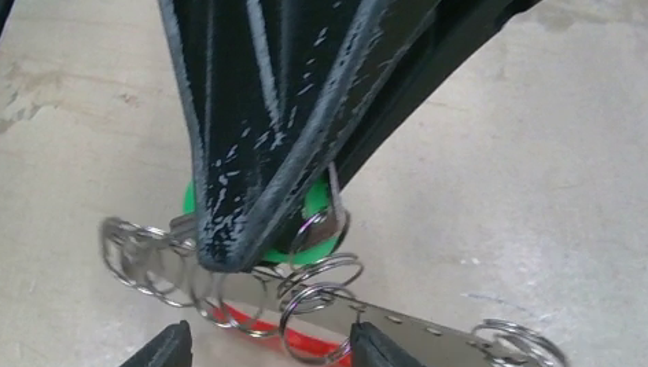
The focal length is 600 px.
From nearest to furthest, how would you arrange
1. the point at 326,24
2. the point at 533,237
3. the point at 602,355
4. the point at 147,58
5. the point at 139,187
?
the point at 326,24 → the point at 602,355 → the point at 533,237 → the point at 139,187 → the point at 147,58

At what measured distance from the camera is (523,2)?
123 millimetres

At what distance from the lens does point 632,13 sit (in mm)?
349

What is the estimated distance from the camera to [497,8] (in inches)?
4.71

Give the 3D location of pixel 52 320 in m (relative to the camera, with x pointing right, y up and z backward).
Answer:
(-0.121, -0.061, -0.254)

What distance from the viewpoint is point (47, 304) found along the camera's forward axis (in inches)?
10.17

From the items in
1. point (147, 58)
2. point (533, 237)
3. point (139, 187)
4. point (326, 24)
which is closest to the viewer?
point (326, 24)

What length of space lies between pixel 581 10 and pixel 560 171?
11.5 cm

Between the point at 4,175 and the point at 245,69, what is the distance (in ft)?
0.764

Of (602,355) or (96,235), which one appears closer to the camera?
(602,355)

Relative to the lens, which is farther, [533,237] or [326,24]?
[533,237]

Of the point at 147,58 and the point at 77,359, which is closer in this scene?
the point at 77,359

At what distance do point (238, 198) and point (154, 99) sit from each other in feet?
0.727

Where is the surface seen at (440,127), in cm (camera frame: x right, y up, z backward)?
(5.8, 2.8, -30.7)

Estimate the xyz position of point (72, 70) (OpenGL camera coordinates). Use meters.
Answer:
(-0.148, 0.066, -0.341)

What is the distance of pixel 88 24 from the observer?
363mm

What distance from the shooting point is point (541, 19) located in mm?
348

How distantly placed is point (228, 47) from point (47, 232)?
0.198 m

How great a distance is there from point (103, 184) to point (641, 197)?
256 mm

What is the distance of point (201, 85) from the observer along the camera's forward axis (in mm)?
128

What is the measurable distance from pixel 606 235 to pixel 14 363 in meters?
0.264

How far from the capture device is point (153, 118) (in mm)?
317

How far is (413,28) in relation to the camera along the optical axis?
108 millimetres
